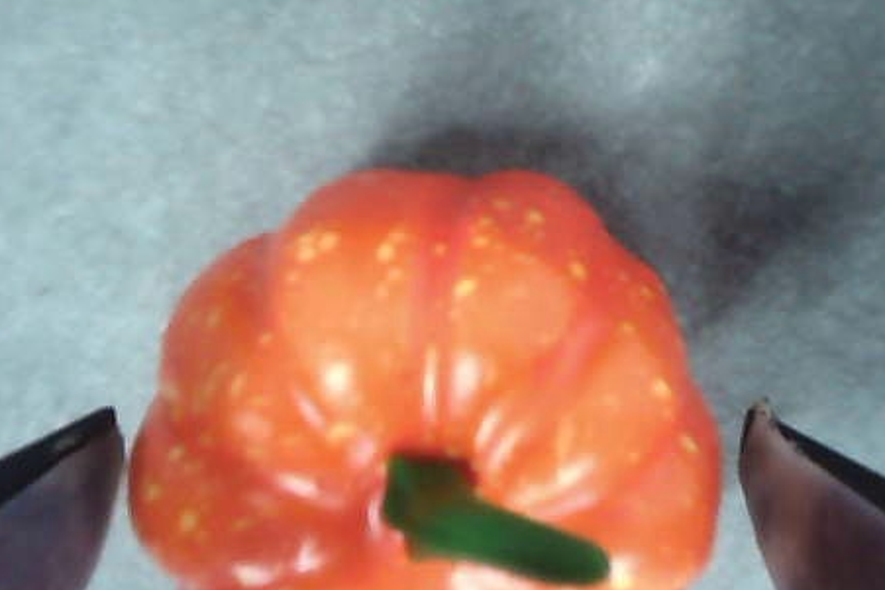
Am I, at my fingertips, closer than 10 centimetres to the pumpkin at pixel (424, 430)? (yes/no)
yes

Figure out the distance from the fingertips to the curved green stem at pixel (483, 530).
It's 4.9 centimetres.

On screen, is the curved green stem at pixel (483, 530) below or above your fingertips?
The curved green stem at pixel (483, 530) appears below the fingertips in the frame.

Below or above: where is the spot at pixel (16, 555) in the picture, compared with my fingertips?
In the picture, the spot at pixel (16, 555) is below the fingertips.

